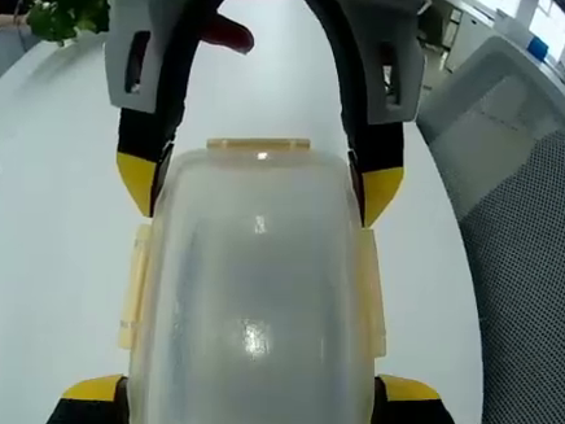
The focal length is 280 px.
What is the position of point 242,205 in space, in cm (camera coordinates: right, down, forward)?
(-2.4, -0.4, 16.7)

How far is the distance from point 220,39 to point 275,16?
1.710ft

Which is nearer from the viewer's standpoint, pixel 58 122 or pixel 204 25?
pixel 204 25

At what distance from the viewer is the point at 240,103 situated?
0.969 ft

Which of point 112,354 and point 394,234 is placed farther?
point 394,234

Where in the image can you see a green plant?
(71, 1)

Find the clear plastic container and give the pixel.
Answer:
[252, 313]

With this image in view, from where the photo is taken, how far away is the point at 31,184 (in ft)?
0.756

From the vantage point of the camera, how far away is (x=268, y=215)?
165 mm

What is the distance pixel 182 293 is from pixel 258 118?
8.02 inches

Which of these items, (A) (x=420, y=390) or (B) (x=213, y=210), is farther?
(B) (x=213, y=210)

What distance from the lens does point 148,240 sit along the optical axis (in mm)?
136

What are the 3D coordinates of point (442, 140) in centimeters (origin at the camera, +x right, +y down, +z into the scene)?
(20.0, -9.5, 29.5)

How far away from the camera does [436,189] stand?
0.246 metres

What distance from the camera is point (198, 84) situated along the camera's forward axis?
0.318 metres

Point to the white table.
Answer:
(12, 261)

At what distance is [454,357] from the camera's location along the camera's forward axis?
6.30 inches

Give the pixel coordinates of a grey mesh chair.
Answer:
(557,261)

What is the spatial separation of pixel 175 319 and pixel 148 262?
0.034m

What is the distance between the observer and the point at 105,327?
15.9 centimetres

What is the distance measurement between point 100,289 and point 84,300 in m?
0.018
